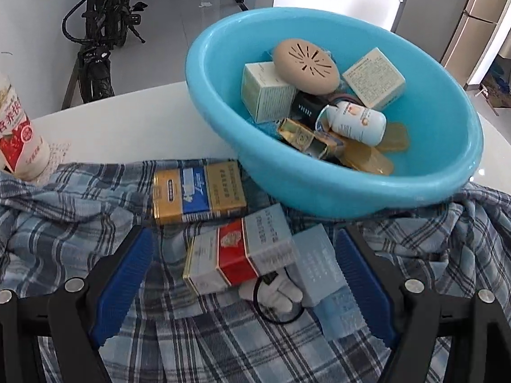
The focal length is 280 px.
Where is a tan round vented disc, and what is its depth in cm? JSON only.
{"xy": [303, 64], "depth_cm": 28.6}
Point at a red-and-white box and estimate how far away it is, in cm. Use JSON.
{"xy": [256, 245], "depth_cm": 19.2}
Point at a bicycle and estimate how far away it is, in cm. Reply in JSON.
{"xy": [108, 15], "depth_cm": 127.2}
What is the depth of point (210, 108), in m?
0.185
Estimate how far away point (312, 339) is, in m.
0.202
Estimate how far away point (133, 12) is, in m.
2.188
